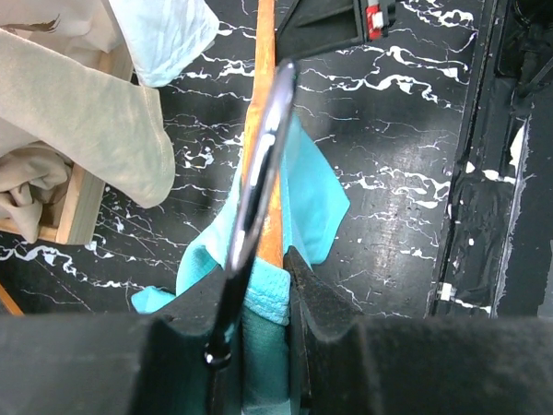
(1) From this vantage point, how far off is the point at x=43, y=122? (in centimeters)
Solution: 21.6 cm
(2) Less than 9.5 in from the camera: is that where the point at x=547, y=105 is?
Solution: Nope
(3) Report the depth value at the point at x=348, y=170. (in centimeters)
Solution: 47.2 cm
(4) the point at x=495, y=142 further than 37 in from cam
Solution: Nope
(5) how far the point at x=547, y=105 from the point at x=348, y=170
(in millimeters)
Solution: 266 mm
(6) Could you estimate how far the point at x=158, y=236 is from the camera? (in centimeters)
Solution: 48.1 cm
